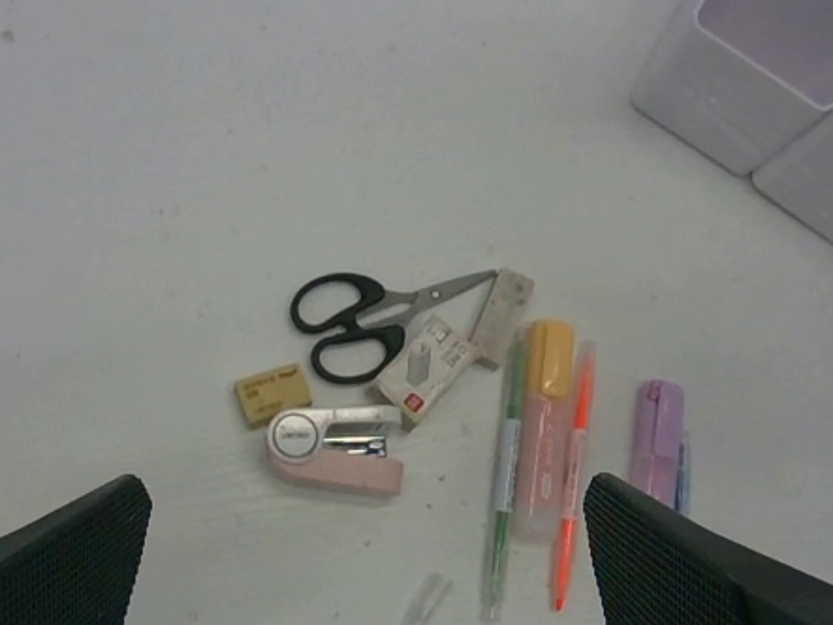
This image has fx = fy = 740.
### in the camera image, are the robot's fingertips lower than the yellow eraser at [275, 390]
yes

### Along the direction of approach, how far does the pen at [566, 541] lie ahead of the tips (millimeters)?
about 117 mm

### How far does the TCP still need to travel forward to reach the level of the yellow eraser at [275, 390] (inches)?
about 6.3 in

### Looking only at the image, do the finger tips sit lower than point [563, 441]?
yes

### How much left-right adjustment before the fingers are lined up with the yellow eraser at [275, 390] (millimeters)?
49 mm to the left

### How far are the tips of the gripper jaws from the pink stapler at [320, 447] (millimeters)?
about 188 mm

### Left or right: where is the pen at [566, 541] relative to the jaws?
right

